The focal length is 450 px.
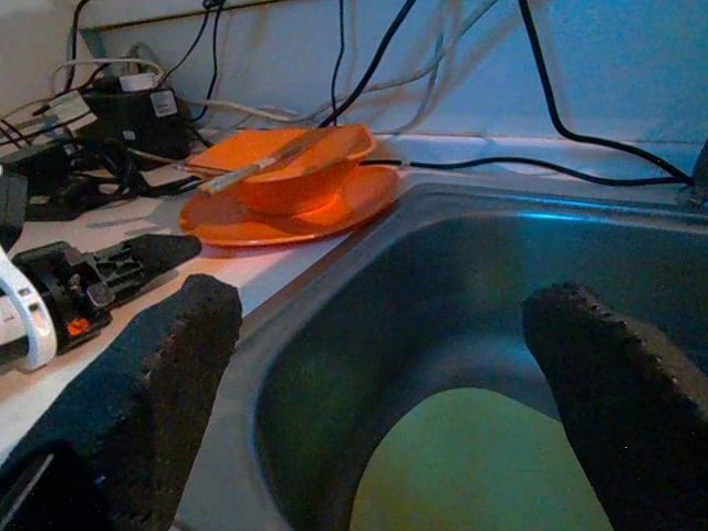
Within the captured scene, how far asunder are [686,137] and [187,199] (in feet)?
1.66

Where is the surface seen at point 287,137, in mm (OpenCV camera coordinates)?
(-77, -138, 510)

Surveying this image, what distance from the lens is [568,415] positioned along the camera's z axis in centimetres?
8.8

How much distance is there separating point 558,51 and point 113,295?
420mm

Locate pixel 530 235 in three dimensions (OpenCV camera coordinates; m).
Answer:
(0.159, -0.020, 0.400)

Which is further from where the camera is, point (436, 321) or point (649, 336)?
point (436, 321)

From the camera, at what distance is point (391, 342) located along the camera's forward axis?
15.21 inches

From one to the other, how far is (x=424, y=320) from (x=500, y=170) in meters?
0.19

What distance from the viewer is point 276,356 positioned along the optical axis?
0.852 feet

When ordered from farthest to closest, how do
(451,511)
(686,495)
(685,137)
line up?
(685,137) > (451,511) > (686,495)

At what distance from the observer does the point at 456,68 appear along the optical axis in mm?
458

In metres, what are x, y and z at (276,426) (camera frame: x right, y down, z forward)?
(-0.044, 0.096, 0.250)

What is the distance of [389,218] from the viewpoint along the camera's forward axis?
41.1cm

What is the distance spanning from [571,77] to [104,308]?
1.417ft

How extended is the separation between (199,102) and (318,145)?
0.28 meters

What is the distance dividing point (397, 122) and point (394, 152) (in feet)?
0.12

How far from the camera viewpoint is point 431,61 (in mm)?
459

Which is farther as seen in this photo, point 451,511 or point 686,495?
point 451,511

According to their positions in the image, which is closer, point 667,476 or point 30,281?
point 667,476

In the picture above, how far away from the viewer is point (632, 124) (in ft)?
1.34

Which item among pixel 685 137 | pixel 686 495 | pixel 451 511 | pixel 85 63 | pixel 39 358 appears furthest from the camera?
pixel 85 63

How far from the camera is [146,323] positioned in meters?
0.07

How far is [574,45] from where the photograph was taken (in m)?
0.40
